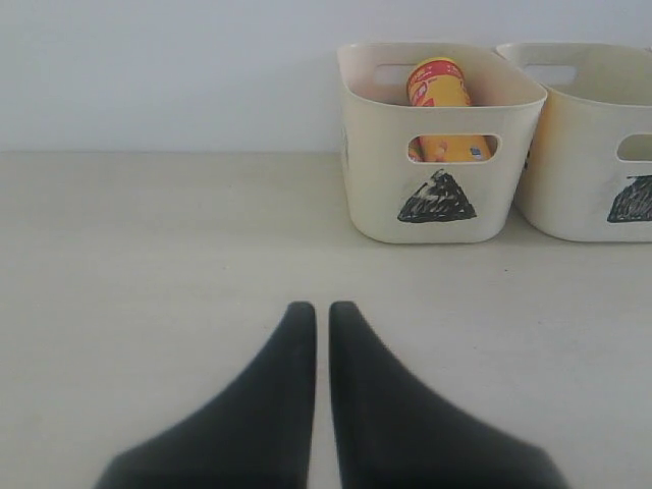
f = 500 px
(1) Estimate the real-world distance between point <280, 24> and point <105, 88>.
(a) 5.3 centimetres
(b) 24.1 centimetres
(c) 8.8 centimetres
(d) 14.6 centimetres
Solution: b
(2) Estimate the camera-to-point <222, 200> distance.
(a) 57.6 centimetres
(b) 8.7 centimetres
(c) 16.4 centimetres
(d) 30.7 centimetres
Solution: a
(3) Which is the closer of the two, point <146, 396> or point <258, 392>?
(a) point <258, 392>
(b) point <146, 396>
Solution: a
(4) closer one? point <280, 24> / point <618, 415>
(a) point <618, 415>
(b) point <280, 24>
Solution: a
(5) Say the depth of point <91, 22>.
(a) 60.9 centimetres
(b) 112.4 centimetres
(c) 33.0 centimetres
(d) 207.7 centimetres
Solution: a
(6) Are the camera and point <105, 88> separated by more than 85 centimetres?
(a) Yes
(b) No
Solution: b
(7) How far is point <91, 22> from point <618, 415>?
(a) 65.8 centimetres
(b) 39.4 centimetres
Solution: a
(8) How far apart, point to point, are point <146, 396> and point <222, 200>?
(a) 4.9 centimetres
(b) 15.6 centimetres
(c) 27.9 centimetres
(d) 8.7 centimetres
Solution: c
